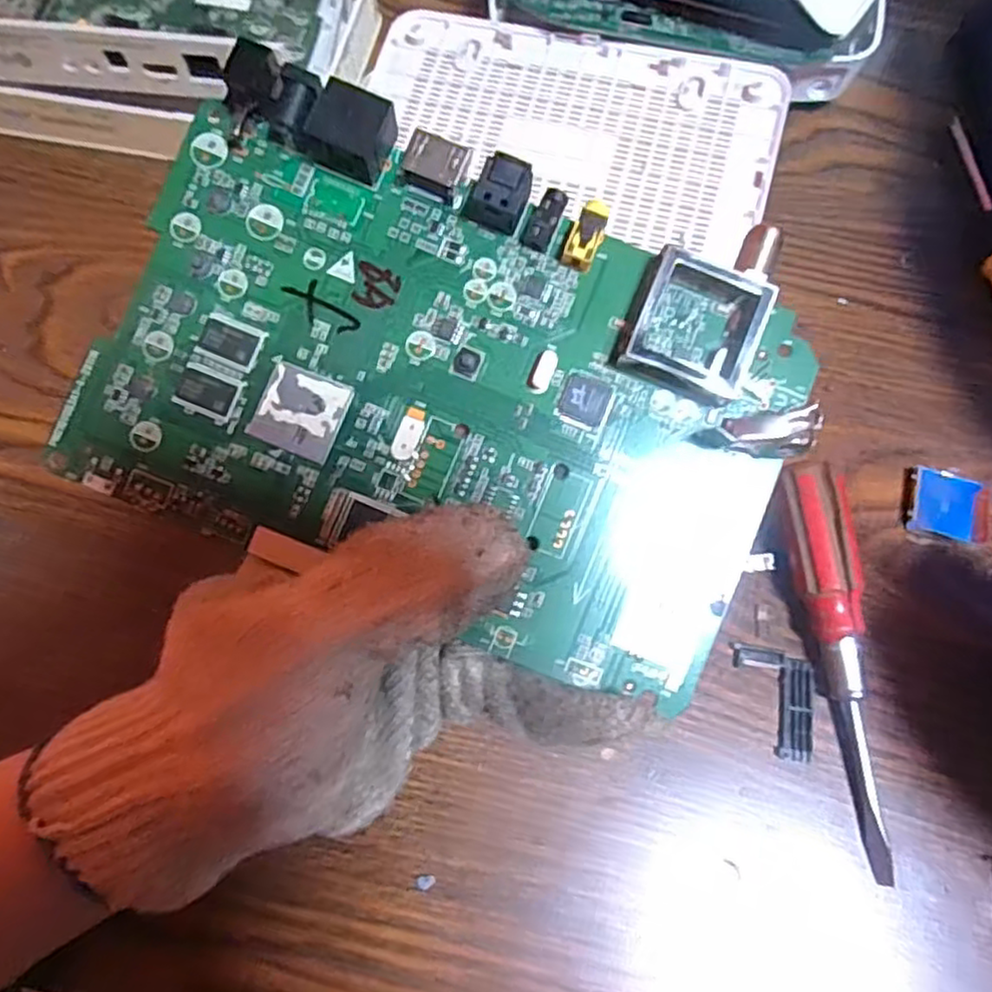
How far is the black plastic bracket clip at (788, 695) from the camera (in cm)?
24.9
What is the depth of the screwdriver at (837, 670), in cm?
24.3
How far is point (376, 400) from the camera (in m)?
0.158
